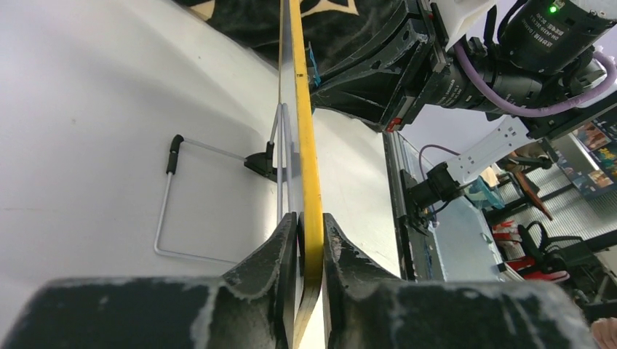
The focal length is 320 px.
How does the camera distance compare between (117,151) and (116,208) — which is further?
(117,151)

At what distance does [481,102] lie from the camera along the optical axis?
0.286 m

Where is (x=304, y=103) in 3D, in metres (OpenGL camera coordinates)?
(-0.004, 0.034, -0.147)

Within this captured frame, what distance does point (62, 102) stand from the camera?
1.037ft

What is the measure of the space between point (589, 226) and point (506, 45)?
13.781ft

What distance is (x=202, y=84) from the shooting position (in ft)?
1.591

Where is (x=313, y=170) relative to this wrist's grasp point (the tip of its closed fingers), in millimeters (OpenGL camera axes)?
(2, 21, 23)

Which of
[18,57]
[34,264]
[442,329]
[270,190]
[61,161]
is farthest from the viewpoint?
[270,190]

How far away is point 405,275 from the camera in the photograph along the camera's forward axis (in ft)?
2.024

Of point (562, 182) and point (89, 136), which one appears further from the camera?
point (562, 182)

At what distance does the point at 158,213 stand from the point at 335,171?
1.207 ft

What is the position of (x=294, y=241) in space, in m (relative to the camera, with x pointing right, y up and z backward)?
(-0.007, -0.023, -0.113)

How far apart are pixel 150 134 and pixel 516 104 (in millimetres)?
390

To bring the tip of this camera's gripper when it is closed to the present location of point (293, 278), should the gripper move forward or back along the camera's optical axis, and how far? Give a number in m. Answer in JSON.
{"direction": "back", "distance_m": 0.036}

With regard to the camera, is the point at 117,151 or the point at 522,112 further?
the point at 117,151

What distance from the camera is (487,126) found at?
1.026 meters

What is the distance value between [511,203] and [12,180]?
4243 millimetres

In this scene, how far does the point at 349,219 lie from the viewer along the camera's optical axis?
22.56 inches

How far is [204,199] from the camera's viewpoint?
376 millimetres

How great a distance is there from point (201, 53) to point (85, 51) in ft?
0.607

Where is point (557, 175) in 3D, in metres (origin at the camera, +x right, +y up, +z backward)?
(2.966, 0.004, -3.781)

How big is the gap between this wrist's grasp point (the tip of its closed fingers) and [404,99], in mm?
172

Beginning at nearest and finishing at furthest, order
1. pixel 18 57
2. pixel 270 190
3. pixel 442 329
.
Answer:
pixel 442 329
pixel 18 57
pixel 270 190

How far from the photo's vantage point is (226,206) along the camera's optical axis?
1.288 feet

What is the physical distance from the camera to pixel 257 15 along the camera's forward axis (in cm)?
57.1

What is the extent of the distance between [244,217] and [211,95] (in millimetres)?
207

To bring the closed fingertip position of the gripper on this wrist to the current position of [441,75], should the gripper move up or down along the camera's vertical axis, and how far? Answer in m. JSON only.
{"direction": "up", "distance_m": 0.098}
